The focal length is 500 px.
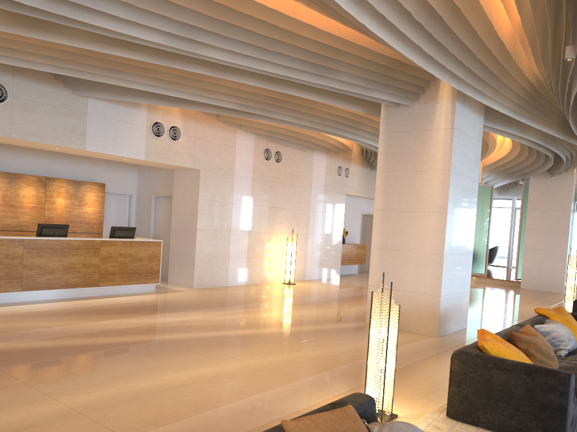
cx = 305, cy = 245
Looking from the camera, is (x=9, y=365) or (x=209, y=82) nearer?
(x=9, y=365)

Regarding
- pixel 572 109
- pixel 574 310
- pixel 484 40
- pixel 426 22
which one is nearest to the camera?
pixel 426 22

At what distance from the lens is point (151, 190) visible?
12173mm

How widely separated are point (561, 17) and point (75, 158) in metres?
9.86

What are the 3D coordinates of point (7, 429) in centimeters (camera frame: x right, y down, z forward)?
(-207, 128, 347)

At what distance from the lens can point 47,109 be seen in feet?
26.8

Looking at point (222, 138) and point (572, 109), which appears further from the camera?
point (222, 138)

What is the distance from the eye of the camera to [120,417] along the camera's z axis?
12.5ft

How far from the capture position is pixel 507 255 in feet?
77.1

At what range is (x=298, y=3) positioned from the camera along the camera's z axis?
5.54 m

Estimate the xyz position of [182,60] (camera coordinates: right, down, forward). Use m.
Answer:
(-1.62, -2.42, 6.54)

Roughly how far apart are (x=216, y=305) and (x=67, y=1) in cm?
535

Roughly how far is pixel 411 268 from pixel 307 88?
126 inches

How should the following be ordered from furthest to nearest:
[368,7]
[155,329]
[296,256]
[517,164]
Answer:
[517,164] > [296,256] > [155,329] > [368,7]

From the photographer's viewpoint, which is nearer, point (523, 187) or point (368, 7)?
point (368, 7)

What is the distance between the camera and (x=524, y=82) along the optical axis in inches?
293

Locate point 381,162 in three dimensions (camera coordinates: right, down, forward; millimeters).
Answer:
(1220, -1329, 8090)

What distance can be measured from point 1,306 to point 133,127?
3.89 m

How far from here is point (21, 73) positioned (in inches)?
308

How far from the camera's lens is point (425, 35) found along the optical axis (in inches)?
218

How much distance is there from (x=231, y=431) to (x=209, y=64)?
4947 millimetres

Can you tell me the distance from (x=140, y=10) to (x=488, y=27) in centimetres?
397

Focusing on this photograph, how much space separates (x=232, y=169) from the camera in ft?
37.9
